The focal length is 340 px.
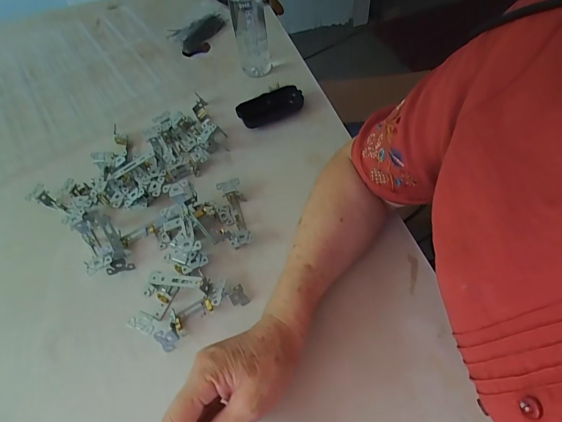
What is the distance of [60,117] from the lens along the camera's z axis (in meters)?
0.60

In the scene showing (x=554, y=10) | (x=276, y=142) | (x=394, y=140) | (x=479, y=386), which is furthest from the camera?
(x=276, y=142)

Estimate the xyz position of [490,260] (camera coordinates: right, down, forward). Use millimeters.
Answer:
(144, 34, 232)

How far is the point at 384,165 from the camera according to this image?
348mm

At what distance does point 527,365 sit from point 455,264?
2.92 inches

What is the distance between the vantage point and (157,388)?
1.173ft

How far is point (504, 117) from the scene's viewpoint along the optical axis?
22.0 cm

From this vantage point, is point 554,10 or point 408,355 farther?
point 408,355

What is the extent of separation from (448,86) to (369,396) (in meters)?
0.29

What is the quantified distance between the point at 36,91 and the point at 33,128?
9.7 centimetres

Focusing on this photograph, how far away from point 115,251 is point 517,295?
416mm

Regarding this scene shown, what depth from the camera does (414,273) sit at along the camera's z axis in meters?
0.41

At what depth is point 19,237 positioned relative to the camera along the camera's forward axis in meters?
0.46

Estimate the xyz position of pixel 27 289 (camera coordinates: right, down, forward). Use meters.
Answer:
(-0.313, 0.096, 0.417)

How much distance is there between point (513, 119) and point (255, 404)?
0.28 meters

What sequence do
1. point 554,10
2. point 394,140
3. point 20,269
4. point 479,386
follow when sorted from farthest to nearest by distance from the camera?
1. point 20,269
2. point 394,140
3. point 479,386
4. point 554,10

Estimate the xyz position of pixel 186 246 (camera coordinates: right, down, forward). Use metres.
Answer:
(-0.112, 0.042, 0.396)

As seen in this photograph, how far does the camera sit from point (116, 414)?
347 millimetres

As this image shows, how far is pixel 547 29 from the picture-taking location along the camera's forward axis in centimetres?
19.5

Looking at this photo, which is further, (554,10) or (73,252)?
(73,252)

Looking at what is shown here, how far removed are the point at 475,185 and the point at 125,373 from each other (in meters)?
0.38

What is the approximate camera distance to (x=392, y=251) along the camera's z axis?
41.6cm
